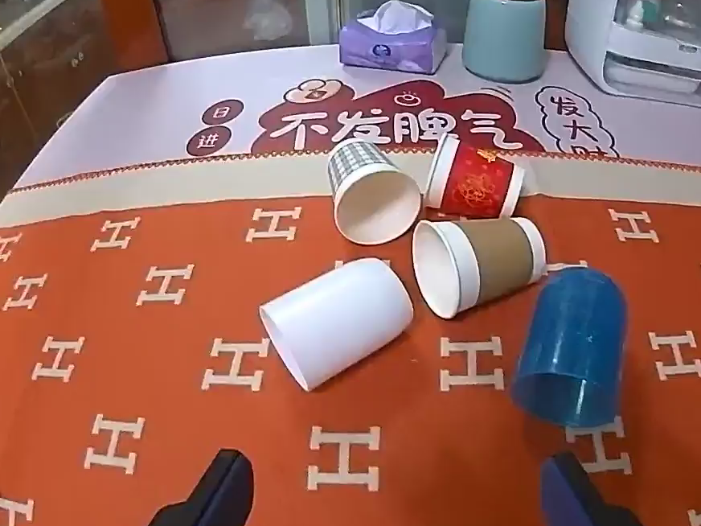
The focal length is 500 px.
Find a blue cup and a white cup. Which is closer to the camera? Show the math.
Blue cup: pixel (570, 362), depth ~ 29.3 cm
White cup: pixel (338, 318), depth ~ 32.3 cm
Compare the depths: 29.3 < 32.3
Answer: blue cup
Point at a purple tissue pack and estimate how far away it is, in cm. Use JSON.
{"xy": [413, 53], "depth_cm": 60.1}
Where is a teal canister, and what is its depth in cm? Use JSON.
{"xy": [507, 10], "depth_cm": 52.9}
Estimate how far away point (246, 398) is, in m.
0.342
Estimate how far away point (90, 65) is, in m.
1.562
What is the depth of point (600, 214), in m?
0.456
